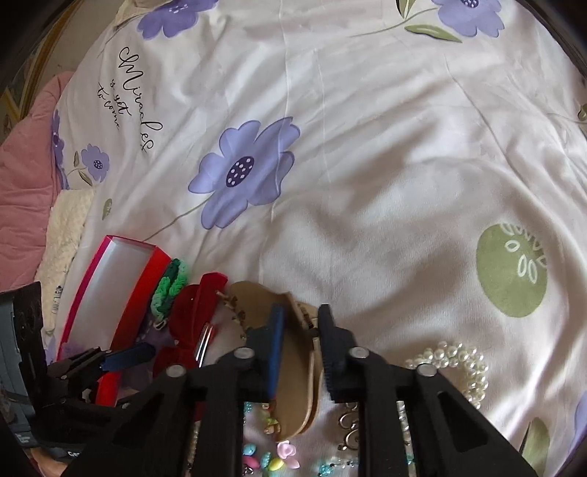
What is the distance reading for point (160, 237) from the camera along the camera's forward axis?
26.9 centimetres

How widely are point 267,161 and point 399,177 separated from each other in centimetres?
14.9

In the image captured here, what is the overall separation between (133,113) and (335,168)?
0.44 metres

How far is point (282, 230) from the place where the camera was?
190 mm

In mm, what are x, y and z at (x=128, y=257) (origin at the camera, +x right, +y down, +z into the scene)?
(-255, 8, 269)

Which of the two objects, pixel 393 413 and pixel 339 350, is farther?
pixel 339 350

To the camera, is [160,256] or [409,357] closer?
[409,357]

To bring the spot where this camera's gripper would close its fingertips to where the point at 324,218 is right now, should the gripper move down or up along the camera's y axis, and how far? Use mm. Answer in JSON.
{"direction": "up", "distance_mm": 62}

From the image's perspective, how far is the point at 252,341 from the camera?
89mm

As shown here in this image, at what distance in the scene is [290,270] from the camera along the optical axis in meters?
0.17

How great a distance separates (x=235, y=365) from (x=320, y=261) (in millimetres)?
102

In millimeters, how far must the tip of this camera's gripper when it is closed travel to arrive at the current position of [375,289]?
49

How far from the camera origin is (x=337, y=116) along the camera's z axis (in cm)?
21.7

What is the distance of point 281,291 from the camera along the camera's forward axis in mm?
162

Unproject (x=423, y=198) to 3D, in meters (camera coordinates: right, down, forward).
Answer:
(0.089, -0.038, 0.141)

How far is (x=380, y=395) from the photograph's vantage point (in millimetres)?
56

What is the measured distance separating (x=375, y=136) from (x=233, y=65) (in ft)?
0.85

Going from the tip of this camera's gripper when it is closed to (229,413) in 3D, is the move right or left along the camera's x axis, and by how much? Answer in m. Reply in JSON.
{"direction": "left", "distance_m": 0.021}

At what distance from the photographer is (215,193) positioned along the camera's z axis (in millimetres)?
270

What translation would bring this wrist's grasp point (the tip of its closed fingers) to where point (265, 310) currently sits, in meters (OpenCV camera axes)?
(-0.021, 0.000, 0.004)

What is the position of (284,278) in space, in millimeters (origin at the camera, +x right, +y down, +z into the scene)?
(-10, 20, 167)

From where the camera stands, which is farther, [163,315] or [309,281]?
[163,315]

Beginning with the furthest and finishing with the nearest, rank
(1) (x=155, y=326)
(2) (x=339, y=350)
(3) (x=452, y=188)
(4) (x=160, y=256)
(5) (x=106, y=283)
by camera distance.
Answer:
(5) (x=106, y=283)
(4) (x=160, y=256)
(1) (x=155, y=326)
(3) (x=452, y=188)
(2) (x=339, y=350)

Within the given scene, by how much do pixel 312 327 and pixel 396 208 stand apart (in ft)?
0.33

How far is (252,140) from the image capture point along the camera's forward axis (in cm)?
26.2

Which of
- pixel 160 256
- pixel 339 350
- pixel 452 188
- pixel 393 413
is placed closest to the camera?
pixel 393 413

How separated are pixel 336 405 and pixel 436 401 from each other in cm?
7.5
